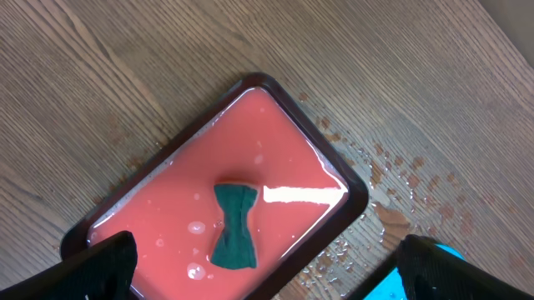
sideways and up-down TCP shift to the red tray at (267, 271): 0.0 inches right, 7.4 inches down.
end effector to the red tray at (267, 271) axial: 5.7 inches.
